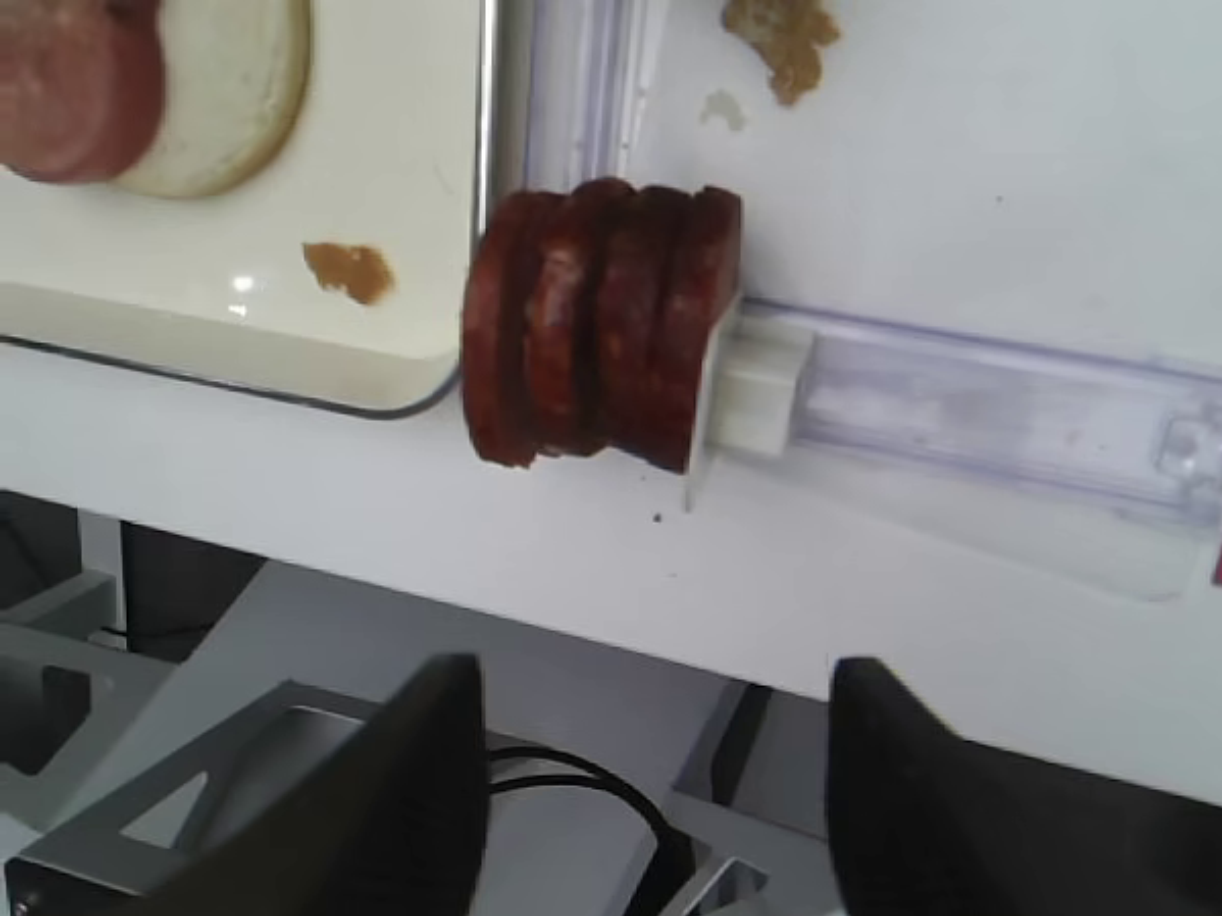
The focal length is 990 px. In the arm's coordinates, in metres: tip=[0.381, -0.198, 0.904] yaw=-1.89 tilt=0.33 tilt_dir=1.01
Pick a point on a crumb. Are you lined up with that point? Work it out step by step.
Crumb: pixel (786, 31)
Going straight down, the gripper lands at: (833, 434)
Error right in the image ≈ -0.016 m
Error up in the image ≈ 0.092 m
Image right, in the arm's axes = (cos(yaw), sin(yaw)) = (cos(-1.89), sin(-1.89)) = (-0.314, -0.949)
Image up, in the arm's axes = (-sin(yaw), cos(yaw)) = (0.949, -0.314)
Move = error right × image right + error up × image up = -0.016 × (-0.314, -0.949) + 0.092 × (0.949, -0.314) = (0.092, -0.014) m
New position = tip + move = (0.381, -0.198) + (0.092, -0.014) = (0.473, -0.212) m
Distance to move = √(0.092² + (-0.014)²) = 0.093 m
Lined up (within 0.02 m)? 0.093 ≥ 0.02, so no
